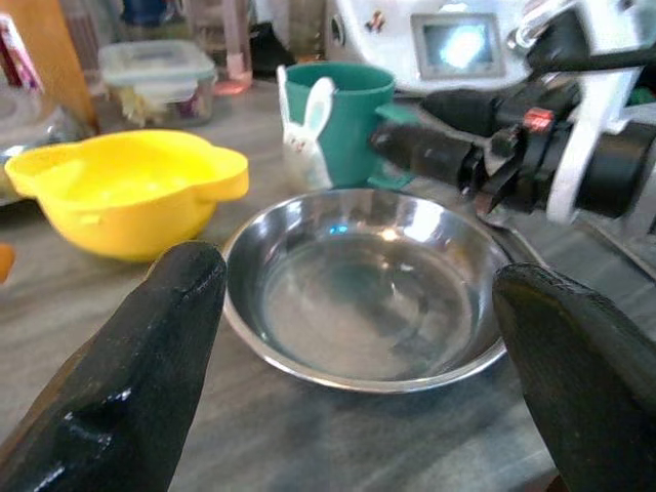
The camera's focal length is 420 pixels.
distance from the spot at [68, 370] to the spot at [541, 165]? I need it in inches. 8.1 in.
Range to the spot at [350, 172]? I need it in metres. 0.285 m.
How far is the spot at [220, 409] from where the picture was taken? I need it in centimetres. 18.5 cm.
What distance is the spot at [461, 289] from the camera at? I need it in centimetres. 23.8 cm.
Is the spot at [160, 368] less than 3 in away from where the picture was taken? Yes.
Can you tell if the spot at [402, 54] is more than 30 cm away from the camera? Yes.
